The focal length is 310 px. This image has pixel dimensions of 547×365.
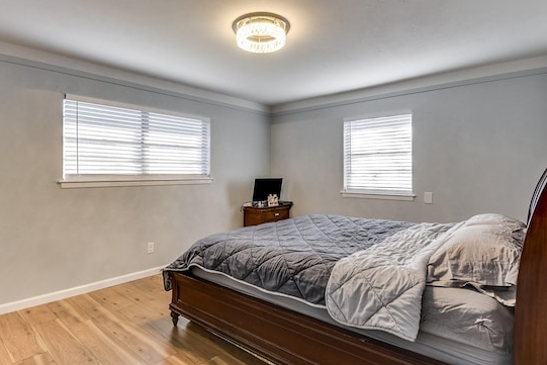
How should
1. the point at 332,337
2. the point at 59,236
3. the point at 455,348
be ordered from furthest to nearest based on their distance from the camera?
the point at 59,236, the point at 332,337, the point at 455,348

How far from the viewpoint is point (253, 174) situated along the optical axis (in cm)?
517

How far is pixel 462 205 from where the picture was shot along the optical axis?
146 inches

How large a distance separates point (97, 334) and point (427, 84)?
14.0 feet

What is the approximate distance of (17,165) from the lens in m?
2.80

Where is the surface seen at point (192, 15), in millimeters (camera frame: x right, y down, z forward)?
(-609, -1249, 2268)

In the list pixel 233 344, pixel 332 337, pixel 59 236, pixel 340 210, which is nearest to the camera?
pixel 332 337

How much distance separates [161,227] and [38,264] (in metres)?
1.33

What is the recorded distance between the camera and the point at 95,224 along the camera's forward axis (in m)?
3.35

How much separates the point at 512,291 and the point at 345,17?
2017mm

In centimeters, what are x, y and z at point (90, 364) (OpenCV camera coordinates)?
(-122, 121, 207)

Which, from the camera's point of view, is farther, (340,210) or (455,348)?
(340,210)

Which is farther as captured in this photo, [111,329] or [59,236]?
[59,236]

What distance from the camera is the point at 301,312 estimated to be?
73.4 inches

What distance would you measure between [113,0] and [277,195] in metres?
3.62

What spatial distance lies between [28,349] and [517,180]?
464 cm

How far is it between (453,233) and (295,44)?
78.5 inches

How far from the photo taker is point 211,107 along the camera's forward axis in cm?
451

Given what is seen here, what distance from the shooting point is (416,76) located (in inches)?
151

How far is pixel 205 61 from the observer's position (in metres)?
3.21

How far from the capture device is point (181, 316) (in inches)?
109

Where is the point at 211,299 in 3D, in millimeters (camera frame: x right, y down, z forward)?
(-461, 863, 2322)

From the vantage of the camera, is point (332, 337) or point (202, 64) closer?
point (332, 337)
